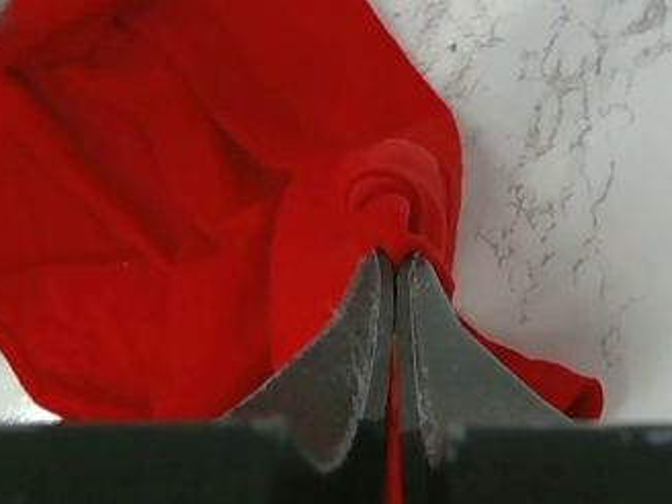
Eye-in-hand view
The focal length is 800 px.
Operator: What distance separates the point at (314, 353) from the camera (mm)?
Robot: It's 100 mm away.
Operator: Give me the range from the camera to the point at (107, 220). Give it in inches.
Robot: I'd say 17.0 in.
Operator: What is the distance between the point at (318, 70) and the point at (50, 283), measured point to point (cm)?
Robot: approx 17.9 cm
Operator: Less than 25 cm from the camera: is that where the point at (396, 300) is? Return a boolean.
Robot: True
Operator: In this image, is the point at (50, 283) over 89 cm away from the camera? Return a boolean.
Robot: False
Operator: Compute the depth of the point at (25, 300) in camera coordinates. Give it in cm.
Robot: I'd estimate 43.6 cm.
